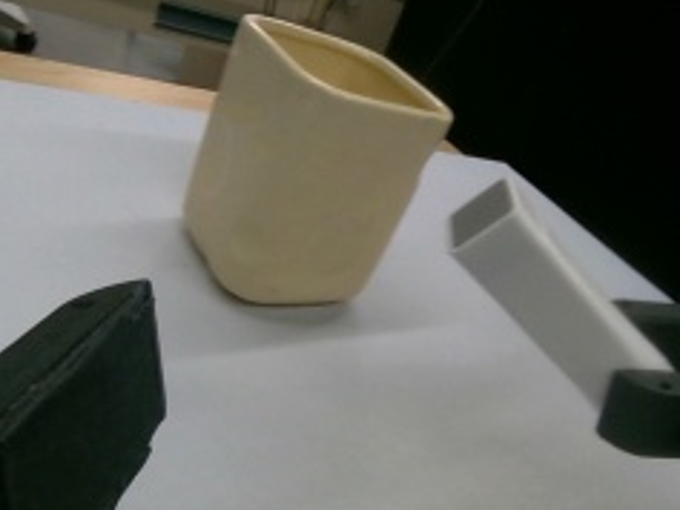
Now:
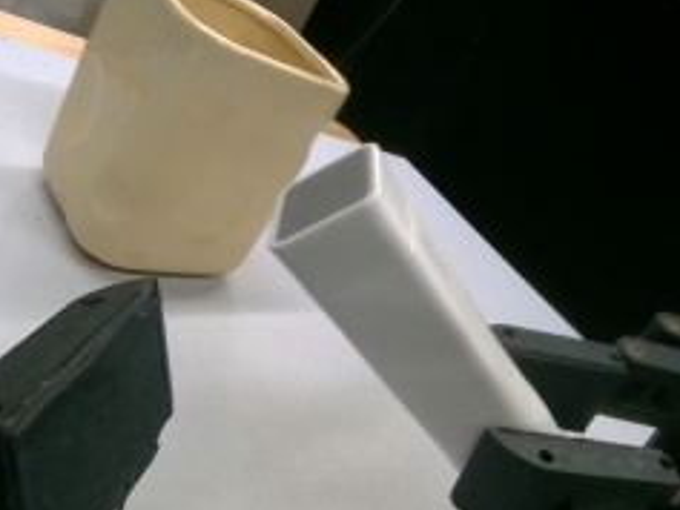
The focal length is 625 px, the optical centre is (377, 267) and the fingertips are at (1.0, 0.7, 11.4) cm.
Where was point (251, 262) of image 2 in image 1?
[370, 284]
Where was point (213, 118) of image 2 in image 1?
[333, 162]
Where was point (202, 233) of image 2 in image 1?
[329, 264]
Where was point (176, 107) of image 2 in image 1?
[300, 156]
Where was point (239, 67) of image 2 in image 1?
[352, 113]
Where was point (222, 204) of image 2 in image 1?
[344, 237]
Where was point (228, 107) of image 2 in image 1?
[345, 150]
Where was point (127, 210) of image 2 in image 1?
[262, 251]
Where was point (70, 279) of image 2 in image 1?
[214, 316]
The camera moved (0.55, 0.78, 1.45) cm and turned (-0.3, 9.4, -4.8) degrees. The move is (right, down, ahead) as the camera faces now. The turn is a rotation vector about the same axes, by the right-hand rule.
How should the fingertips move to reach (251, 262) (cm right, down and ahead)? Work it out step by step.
Match in image 1: (370, 284)
Lens distortion: small, but there's too little parallax to triangulate reliably
Estimated depth: about 33.1 cm
Right of the camera = (x - centre x) * depth / focal length = (251 - 377) * 33.1 / 625 = -6.7 cm
Down from the camera = (y - centre y) * depth / focal length = (262 - 267) * 33.1 / 625 = -0.3 cm
From the fingertips = (right, down, depth) - fingertips = (-6.7, -0.3, 33.1) - (1.0, 0.7, 11.4) = (-7.7, -1.0, 21.7) cm
Between the fingers? no
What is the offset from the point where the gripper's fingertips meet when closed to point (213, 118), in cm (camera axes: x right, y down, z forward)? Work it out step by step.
Match in image 1: (333, 162)
Lens distortion: small
With the camera's turn undone = (333, 162) rotated by (0.3, -9.4, 4.8) degrees = (237, 148)
Disparity in y = 148 - 118 = 30 px
Pixels from centre = 148 - 267 = -119 px
Depth = (focal length * move down - pixels from centre * move ahead) / disparity = (625 * 0.78 - (-119) * 1.45) / 30 = (487.5 - (-172.55)) / 30 = 660.05 / 30 = 22.0 cm
Right of the camera = (x - centre x) * depth / focal length = (213 - 377) * 22.0 / 625 = -5.8 cm
Down from the camera = (y - centre y) * depth / focal length = (118 - 267) * 22.0 / 625 = -5.2 cm
From the fingertips = (right, down, depth) - fingertips = (-5.8, -5.2, 22.0) - (1.0, 0.7, 11.4) = (-6.8, -5.9, 10.6) cm
Between the fingers? no
